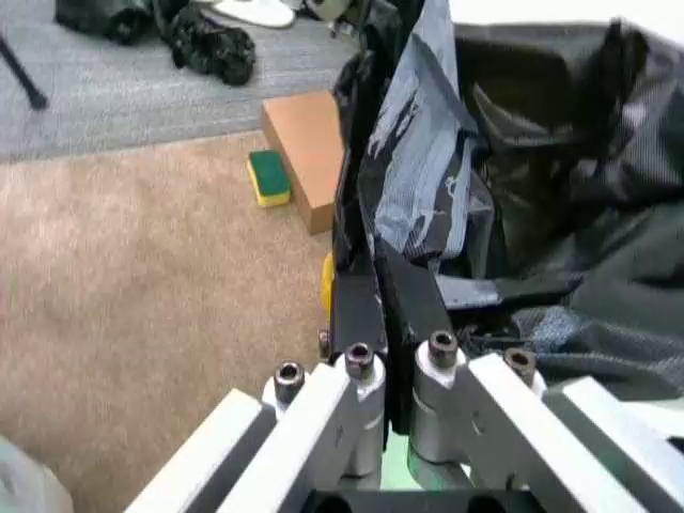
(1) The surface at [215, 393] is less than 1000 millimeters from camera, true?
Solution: yes
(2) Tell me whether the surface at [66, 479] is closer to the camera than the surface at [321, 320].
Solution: yes
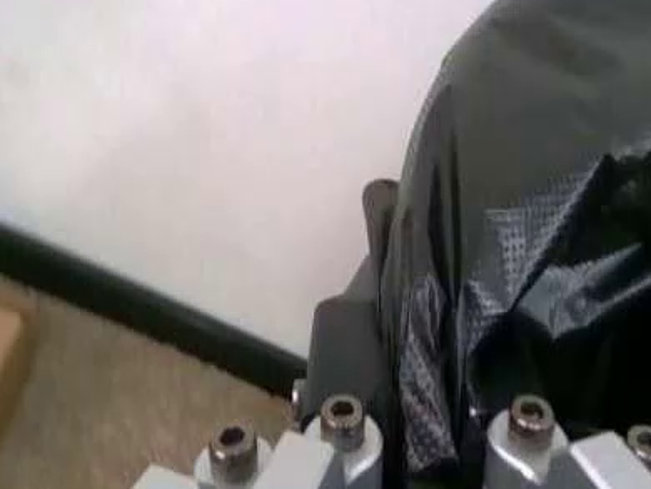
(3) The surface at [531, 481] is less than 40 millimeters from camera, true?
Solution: no
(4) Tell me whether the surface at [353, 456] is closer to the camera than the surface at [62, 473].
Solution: yes
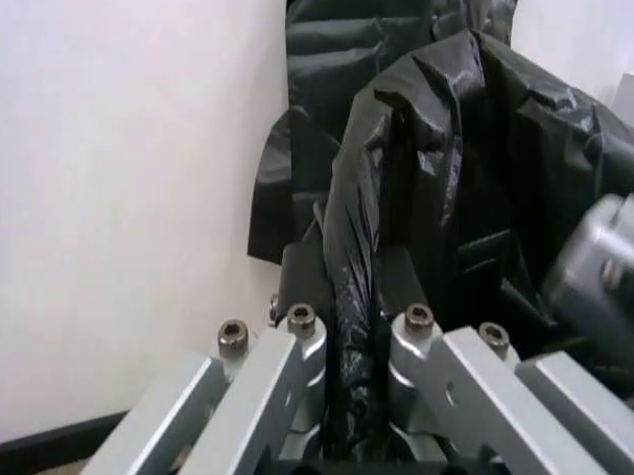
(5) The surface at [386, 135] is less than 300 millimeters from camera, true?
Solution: yes
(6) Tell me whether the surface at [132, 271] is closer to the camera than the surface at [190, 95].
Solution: no
